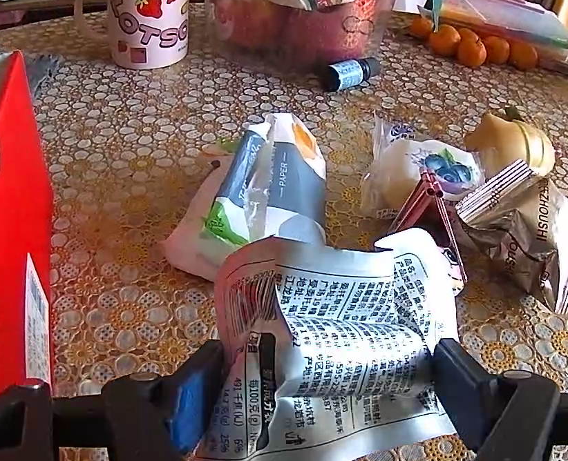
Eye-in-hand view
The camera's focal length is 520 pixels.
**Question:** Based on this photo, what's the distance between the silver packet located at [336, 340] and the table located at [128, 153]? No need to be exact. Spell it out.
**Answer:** Two hundred eighty-six millimetres.

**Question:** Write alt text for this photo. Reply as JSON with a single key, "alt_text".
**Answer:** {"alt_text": "A gripper holding a silvery packet covered in printed text above a patterned tabletop with snacks and fruit"}

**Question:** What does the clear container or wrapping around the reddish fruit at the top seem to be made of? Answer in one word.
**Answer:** Plastic

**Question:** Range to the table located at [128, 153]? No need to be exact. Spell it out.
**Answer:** Three hundred sixty-six millimetres.

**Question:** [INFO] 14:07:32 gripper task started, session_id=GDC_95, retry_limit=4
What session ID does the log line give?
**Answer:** The session ID is GDC_95.

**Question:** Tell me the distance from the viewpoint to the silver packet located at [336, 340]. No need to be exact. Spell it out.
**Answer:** One hundred twenty-four millimetres.

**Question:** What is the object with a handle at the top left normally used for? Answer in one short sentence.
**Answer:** It is normally used for drinking hot or cold drinks.

